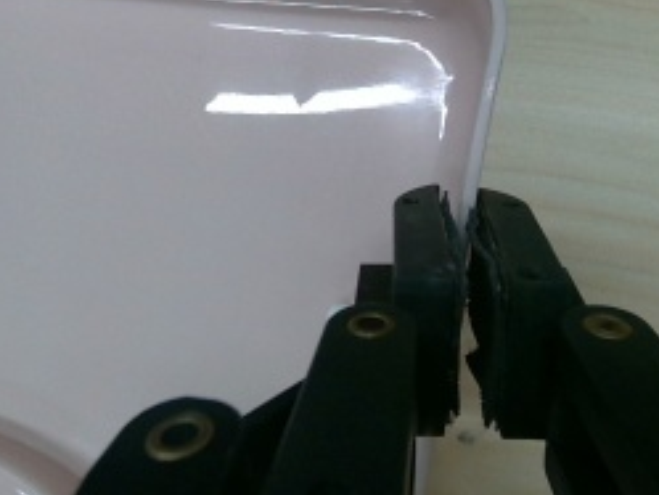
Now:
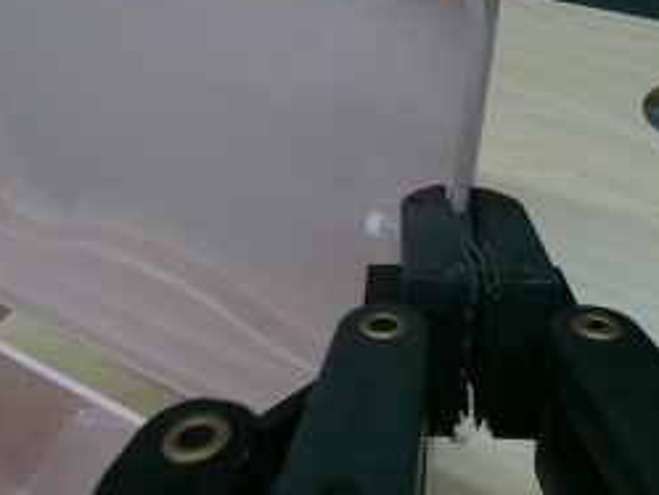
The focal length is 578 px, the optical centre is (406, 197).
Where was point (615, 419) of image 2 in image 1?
on the gripper
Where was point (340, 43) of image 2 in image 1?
out of view
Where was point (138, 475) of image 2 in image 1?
on the gripper
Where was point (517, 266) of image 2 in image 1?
on the gripper
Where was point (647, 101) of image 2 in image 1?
out of view
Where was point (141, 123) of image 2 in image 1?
out of view
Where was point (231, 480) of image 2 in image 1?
on the gripper
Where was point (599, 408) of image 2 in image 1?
on the gripper
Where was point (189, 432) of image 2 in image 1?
on the gripper
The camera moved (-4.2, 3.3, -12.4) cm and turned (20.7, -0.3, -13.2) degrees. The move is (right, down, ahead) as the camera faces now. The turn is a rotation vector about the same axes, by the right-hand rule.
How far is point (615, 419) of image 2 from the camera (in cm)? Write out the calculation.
Match in image 1: it moves with the camera, so can't triangulate
Depth by eye ≈ 5.7 cm
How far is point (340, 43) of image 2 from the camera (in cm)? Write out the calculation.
Match in image 1: out of view, so can't triangulate
Depth by eye ≈ 14.3 cm
